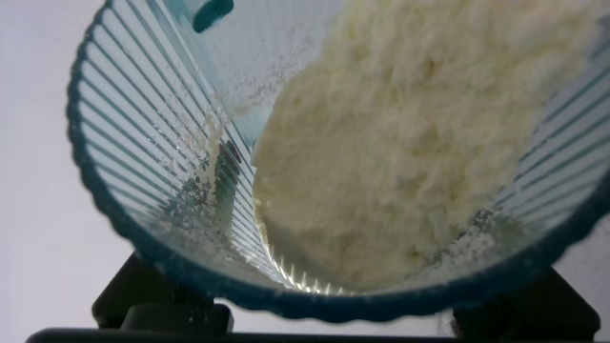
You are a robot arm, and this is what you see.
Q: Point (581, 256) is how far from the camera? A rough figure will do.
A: 0.29 metres.
